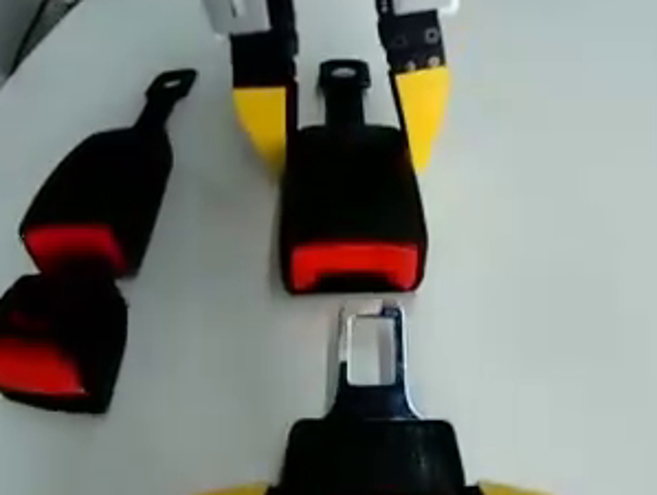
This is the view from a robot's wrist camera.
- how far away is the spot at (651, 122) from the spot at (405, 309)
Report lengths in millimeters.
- 225 mm
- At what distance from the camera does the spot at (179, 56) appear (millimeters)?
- 291 mm
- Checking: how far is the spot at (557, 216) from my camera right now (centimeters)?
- 19.3 cm
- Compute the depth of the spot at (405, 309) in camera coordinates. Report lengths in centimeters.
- 16.6 cm
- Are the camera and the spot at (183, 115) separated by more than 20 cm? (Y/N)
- Y
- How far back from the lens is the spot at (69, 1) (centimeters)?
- 148.7 cm
